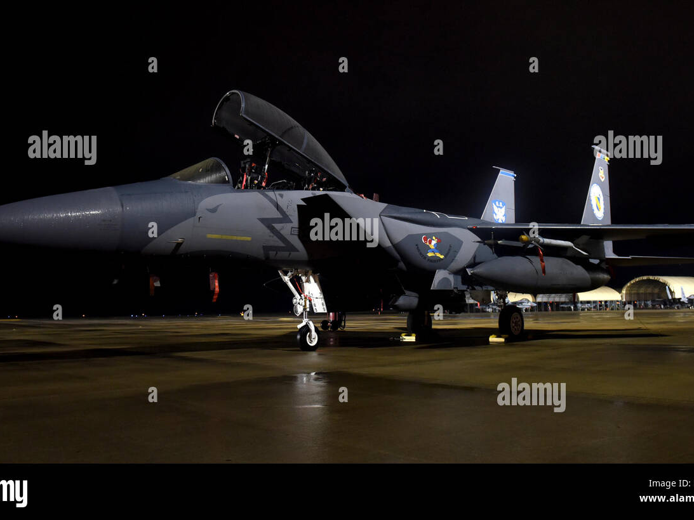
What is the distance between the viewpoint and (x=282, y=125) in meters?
9.77

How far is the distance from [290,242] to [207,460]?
6.74m

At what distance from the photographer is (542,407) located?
4677 mm

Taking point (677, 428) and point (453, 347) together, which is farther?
point (453, 347)

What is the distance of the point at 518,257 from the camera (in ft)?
41.3

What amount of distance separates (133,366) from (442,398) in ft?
16.9

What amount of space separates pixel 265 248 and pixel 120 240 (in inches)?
101

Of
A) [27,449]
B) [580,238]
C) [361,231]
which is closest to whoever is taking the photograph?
[27,449]

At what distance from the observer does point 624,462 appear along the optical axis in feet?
9.86

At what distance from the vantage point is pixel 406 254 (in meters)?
11.2

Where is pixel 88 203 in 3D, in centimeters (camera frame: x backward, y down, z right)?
(-720, -76, -348)

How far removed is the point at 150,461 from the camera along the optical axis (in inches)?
122

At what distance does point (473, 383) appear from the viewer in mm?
6137

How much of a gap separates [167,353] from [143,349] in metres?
1.70

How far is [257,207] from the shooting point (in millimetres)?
9156

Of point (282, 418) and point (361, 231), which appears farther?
point (361, 231)

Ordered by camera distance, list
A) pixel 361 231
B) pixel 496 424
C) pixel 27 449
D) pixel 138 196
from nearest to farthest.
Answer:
pixel 27 449, pixel 496 424, pixel 138 196, pixel 361 231

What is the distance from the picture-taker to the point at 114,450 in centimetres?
334

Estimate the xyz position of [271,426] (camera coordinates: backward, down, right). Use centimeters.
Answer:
(-399, 124, -56)

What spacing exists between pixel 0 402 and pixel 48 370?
9.94 feet

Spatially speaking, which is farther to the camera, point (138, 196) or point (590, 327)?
point (590, 327)

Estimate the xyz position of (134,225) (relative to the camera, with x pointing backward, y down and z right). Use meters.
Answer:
(-7.56, -0.49, -3.00)

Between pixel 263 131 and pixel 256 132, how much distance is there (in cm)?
27
